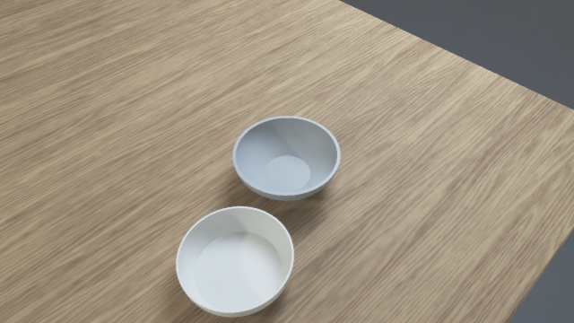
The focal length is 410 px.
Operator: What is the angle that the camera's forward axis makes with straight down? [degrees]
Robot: 42 degrees
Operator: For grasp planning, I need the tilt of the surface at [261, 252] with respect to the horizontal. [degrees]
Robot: 0 degrees
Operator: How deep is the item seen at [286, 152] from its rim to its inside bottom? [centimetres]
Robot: 3.8 centimeters
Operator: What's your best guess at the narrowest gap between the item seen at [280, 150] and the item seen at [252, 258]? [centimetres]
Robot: 1.8 centimeters
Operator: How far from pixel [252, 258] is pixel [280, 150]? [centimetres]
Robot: 15.4 centimeters
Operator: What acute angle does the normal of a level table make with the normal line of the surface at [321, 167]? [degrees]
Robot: 40 degrees
